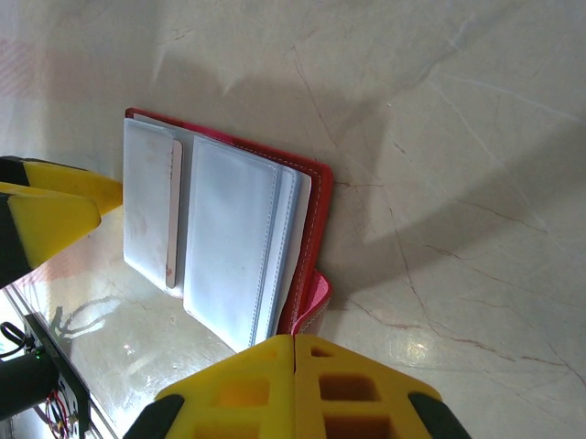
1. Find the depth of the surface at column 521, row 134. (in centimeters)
9.5 centimeters
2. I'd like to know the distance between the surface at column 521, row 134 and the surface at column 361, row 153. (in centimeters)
4.9 centimeters
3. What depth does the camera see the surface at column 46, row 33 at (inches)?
12.3 inches
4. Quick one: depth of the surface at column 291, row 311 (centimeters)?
14.8 centimeters
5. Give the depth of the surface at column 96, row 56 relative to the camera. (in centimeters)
25.5 centimeters
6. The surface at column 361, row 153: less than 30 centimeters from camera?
yep
